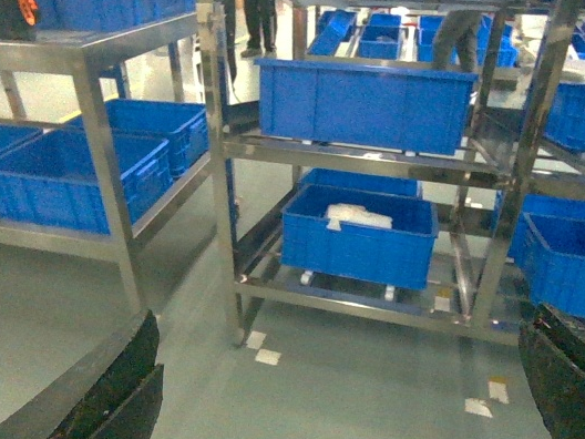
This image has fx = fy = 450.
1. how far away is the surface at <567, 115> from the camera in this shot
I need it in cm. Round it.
118
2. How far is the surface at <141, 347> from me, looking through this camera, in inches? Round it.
4
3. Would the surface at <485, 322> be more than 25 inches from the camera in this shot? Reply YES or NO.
YES.
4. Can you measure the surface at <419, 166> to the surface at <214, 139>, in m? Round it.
0.46
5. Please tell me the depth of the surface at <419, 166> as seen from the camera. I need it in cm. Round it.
93
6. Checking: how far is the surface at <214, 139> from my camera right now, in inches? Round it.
41
